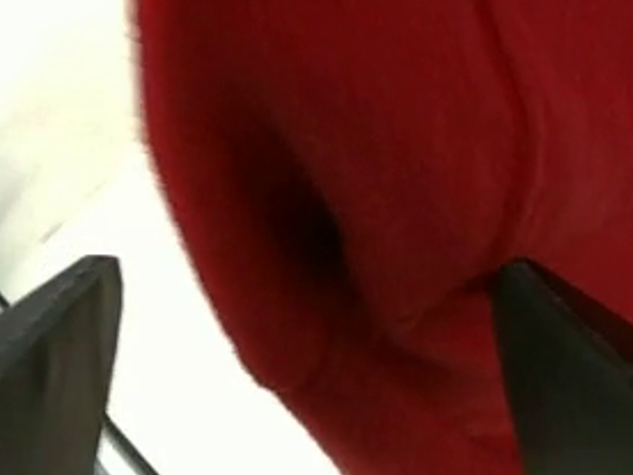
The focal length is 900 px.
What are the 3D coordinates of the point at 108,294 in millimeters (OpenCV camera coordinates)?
(-33, 9, 144)

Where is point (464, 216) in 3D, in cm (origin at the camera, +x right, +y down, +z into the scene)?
(2.2, -0.3, 13.4)

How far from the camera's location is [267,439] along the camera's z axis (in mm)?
411

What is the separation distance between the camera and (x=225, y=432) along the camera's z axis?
0.42 metres

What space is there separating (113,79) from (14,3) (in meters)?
0.11

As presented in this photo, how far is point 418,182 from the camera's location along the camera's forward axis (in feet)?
0.41

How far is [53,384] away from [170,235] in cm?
35.6

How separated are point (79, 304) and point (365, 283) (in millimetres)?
41

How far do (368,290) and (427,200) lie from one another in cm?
1.6

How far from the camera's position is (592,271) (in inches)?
6.79

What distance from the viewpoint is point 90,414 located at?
134 millimetres

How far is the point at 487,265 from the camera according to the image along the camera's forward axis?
143 mm

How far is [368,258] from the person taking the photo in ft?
0.42

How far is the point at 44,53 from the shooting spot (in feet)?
1.78

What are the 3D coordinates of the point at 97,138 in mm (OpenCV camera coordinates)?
(-124, -56, 505)

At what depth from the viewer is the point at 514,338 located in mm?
140

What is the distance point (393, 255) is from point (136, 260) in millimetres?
352
